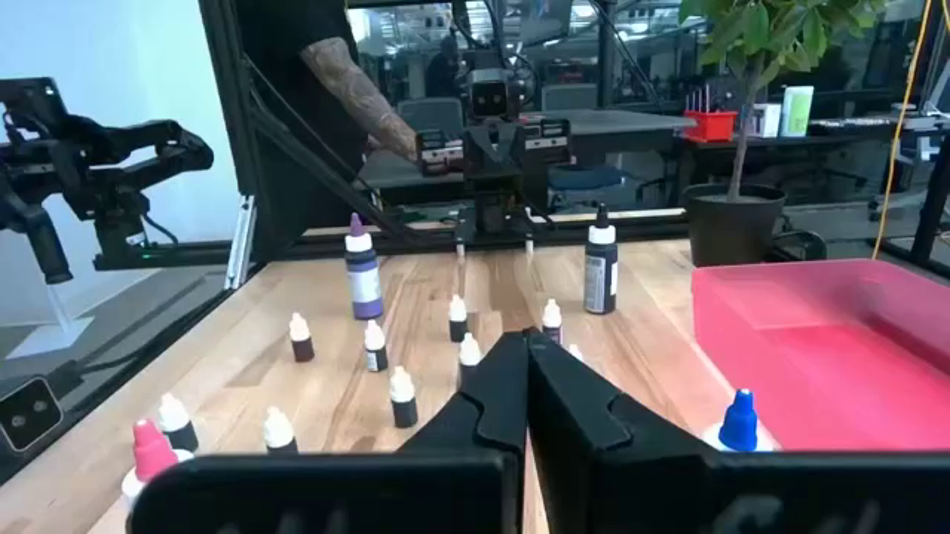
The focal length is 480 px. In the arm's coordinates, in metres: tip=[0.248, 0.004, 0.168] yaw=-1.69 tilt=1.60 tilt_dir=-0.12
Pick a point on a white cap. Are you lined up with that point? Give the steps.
White cap: at (278, 429)
Going straight down, the gripper lands: below the picture
Gap right in the picture ≈ -0.160 m
Gap up in the picture ≈ 0.173 m
Picture right, in the arm's axes = (cos(yaw), sin(yaw)) = (cos(-1.69), sin(-1.69)) = (-0.119, -0.993)
Picture up, in the arm's axes = (-sin(yaw), cos(yaw)) = (0.993, -0.119)
Move = gap right × picture right + gap up × picture up = -0.160 × (-0.119, -0.993) + 0.173 × (0.993, -0.119) = (0.191, 0.138) m
Goal = tip + move = (0.248, 0.004) + (0.191, 0.138) = (0.439, 0.142) m
Length of the move = √(0.191² + 0.138²) = 0.236 m
Lined up (within 0.02 m)? 0.236 ≥ 0.02, so no
